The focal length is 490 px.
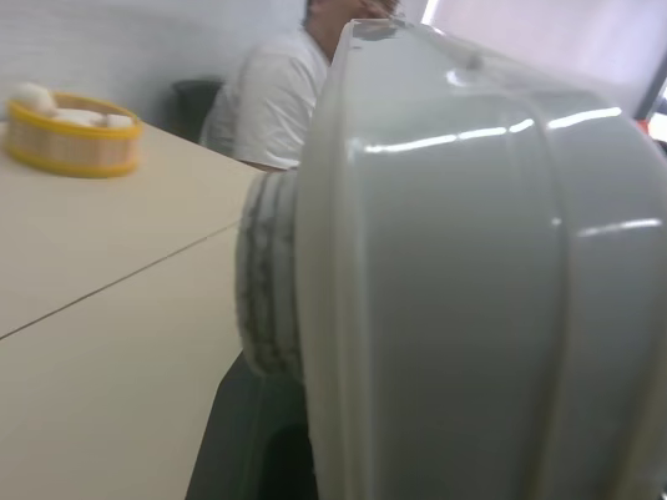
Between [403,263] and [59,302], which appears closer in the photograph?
[403,263]

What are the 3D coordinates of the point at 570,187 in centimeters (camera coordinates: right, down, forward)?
(2.7, -0.7, 5.4)

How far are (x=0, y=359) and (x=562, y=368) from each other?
1.097ft

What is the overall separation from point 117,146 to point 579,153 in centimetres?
62.2

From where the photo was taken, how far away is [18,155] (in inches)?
21.22

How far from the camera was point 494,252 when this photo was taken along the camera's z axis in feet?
0.17

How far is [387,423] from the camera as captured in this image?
0.169 feet

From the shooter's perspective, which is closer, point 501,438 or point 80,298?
point 501,438

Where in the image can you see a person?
(297, 74)

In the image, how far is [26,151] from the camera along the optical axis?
544mm

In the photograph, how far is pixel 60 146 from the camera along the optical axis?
1.807 ft

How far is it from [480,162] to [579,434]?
0.103ft

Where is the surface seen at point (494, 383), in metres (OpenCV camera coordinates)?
(0.016, 0.014, 0.050)

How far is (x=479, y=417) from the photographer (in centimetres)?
5.1

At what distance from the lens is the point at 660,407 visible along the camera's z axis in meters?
0.05

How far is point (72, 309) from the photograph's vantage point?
0.35m

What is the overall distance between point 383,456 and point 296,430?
0.52 inches

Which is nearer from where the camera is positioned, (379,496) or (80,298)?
(379,496)
